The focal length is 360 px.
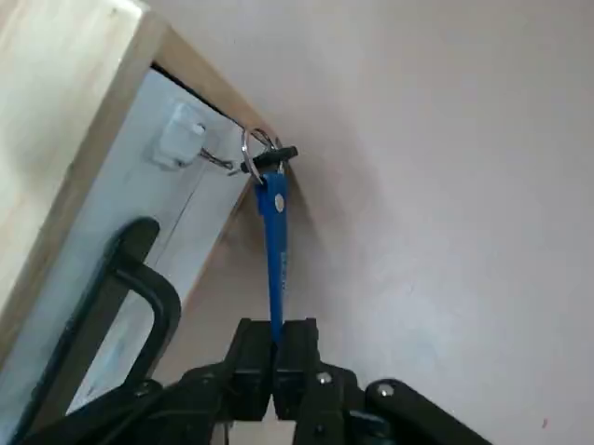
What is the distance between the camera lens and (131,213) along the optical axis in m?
0.142

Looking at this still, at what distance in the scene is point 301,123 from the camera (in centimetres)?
29.8

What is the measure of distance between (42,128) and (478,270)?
0.295 m

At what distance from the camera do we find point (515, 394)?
29.1 centimetres

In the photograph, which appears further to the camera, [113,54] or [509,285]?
[509,285]

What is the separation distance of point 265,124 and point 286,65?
77 mm

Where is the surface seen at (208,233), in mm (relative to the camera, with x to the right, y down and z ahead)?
(-64, 8, 260)

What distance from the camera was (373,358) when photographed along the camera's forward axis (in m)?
0.303

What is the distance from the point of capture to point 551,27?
271mm

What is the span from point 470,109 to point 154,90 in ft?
0.824

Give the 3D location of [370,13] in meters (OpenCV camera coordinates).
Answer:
(0.058, -0.166, 0.285)

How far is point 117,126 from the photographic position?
10.6 centimetres

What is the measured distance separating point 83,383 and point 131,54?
165mm

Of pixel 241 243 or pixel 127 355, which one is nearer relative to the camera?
pixel 127 355

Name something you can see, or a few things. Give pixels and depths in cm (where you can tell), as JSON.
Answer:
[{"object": "hook", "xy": [215, 161], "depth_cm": 17.9}, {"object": "blue key", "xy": [276, 247]}]

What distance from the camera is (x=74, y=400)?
0.592 feet

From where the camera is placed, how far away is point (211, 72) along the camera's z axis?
140 millimetres

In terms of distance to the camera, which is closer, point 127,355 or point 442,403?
point 127,355
